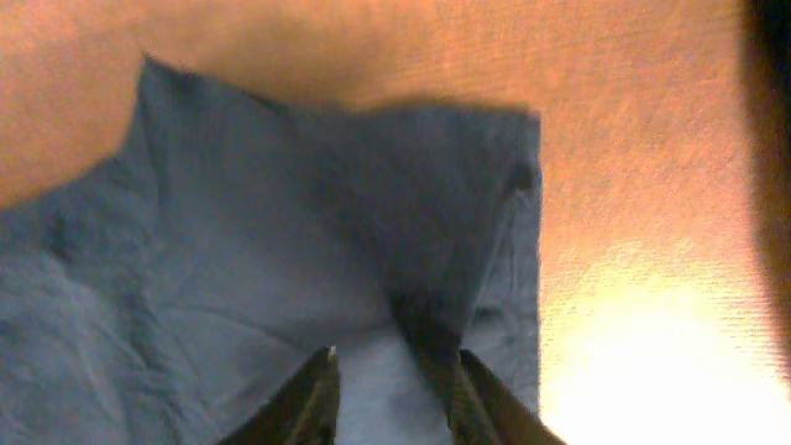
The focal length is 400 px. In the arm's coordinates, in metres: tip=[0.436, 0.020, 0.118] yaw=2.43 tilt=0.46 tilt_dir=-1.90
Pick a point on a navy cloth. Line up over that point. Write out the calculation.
Navy cloth: pixel (226, 254)
Spot straight below the gripper: (435, 281)
Offset right in the image ≈ -0.130 m
Offset up in the image ≈ 0.011 m
Image right, in the arm's axes = (cos(yaw), sin(yaw)) = (cos(2.43), sin(2.43)) = (-0.757, 0.653)
Image up, in the arm's axes = (-sin(yaw), cos(yaw)) = (-0.653, -0.757)
Move = offset right × image right + offset up × image up = -0.130 × (-0.757, 0.653) + 0.011 × (-0.653, -0.757) = (0.091, -0.093) m
Target = tip + move = (0.436, 0.020) + (0.091, -0.093) = (0.527, -0.073) m
Distance to move = √(0.091² + (-0.093)²) = 0.130 m
Lined up to begin with (within 0.02 m)? 0.130 ≥ 0.02, so no
